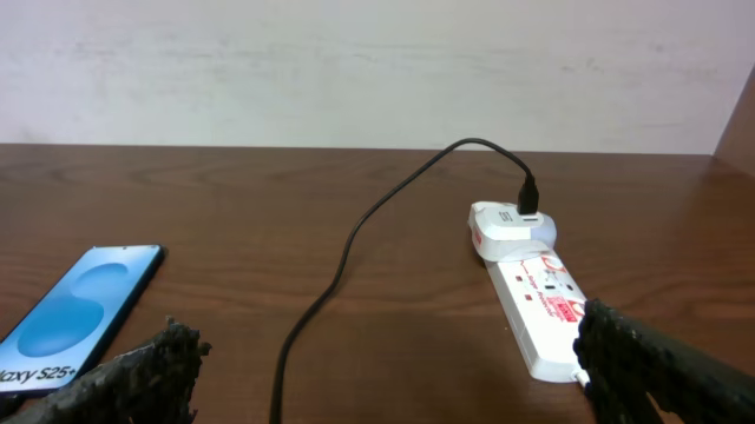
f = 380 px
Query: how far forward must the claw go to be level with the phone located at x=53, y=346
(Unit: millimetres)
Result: 136 mm
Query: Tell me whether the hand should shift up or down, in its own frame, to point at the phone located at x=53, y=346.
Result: down
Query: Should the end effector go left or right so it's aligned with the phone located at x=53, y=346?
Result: left
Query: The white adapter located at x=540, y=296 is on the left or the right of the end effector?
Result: right
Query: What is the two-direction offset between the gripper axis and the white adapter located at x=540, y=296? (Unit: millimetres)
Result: right 131 mm and down 116 mm
